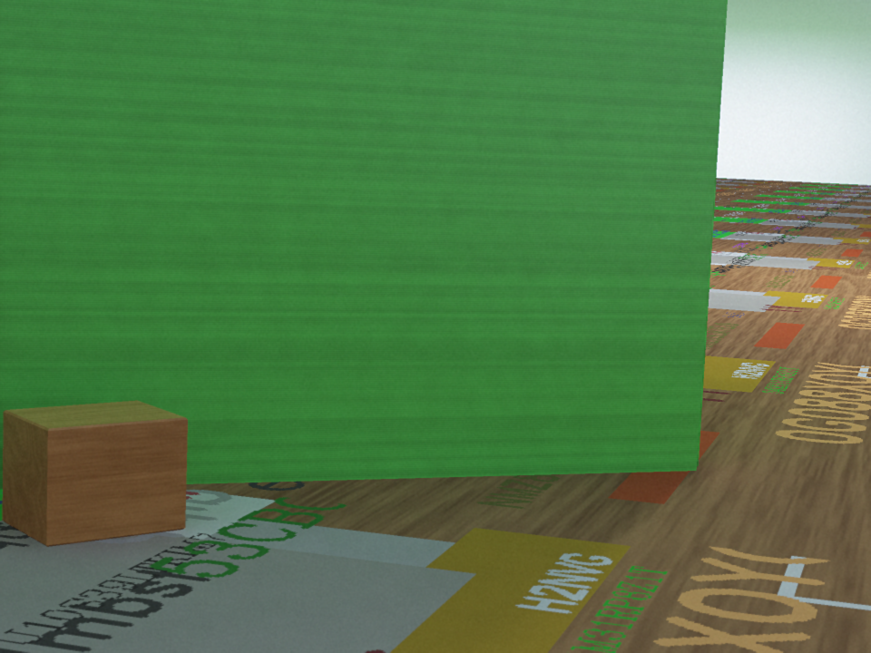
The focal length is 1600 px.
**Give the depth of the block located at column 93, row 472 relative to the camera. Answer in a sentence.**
I'd estimate 38.8 cm.

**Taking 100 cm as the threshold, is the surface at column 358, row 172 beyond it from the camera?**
no

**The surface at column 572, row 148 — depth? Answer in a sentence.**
That's 47.8 cm.

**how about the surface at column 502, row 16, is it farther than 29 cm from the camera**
yes

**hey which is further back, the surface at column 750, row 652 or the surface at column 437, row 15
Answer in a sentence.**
The surface at column 437, row 15 is more distant.

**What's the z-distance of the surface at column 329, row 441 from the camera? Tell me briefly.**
Looks like 46.7 cm.

